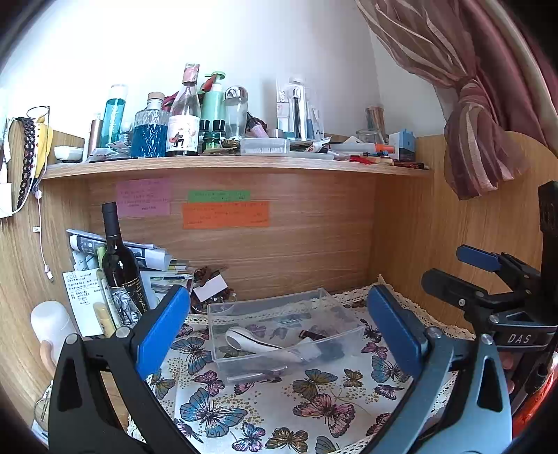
Okay, how far behind the butterfly-print cloth at 279,402 does the smooth white curved handle at 258,344 sit, in inches? Leave out the unit.
Answer:
3.7
What is the depth value of point 220,300, in inches? Leave out the unit.
Answer:
17.9
Given point 288,192 and point 279,88, return the one farther from the camera.
Answer:
point 288,192
